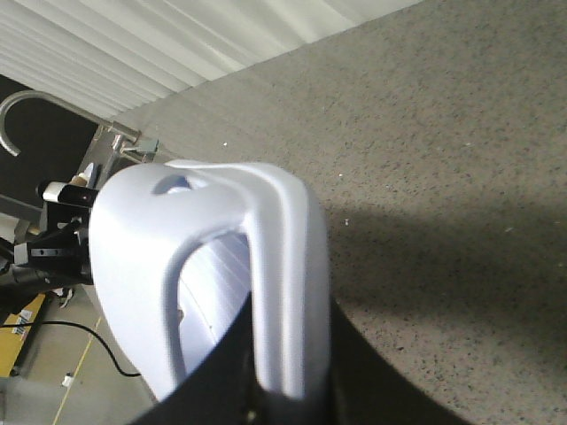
If I'm looking through this camera, how far away is point <560, 119>?
(a) 56.2 cm
(b) 34.2 cm
(c) 92.2 cm

b

Find the difference in distance from the camera, point <560, 74> versus point <564, 290>.
(a) 6.8 cm
(b) 13.2 cm

a

What is the distance between the camera and point <540, 273>?
(a) 14.7 cm
(b) 30.7 cm
(c) 10.2 cm
(d) 21.2 cm

b

Which has more distance from the camera: point <244, 352> or point <51, 88>?
(a) point <244, 352>
(b) point <51, 88>

b

What's the 3D distance point <344, 301> to point <560, 74>?
(a) 57.3 cm
(b) 13.1 cm
(c) 27.4 cm
(d) 119.6 cm

c

What's the camera's distance to point <344, 301>?
(a) 44.1 cm
(b) 30.2 cm
(c) 64.4 cm

a

